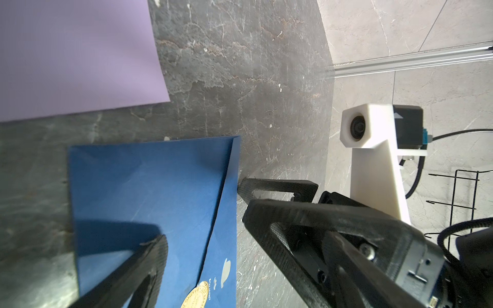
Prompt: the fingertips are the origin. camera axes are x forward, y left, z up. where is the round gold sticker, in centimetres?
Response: (3.1, 3.7, -5.2)

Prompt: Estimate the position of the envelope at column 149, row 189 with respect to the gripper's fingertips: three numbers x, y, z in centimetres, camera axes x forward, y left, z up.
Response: (-0.3, 5.2, 2.9)

